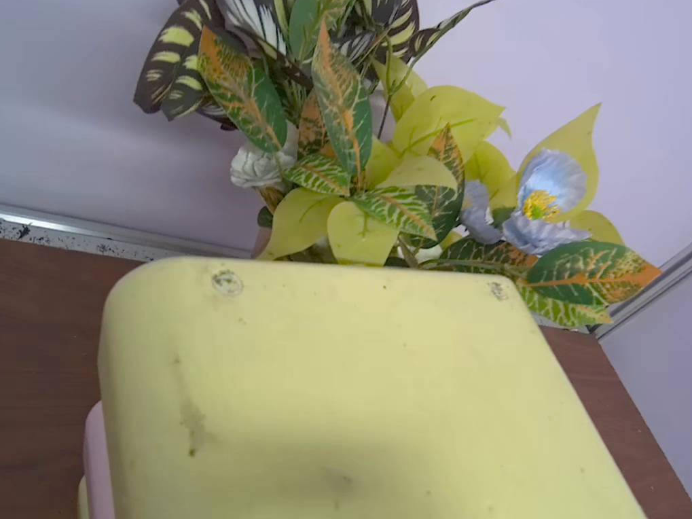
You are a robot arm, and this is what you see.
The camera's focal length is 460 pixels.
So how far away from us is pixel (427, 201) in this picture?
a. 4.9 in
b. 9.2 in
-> b
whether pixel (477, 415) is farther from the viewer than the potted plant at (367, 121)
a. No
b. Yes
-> a
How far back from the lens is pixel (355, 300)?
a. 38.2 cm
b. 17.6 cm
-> b
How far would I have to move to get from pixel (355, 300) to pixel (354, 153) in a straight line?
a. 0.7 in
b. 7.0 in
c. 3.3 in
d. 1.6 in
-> c
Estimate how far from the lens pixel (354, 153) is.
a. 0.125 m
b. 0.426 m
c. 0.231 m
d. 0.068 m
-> c
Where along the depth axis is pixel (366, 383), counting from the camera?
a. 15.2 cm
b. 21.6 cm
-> a
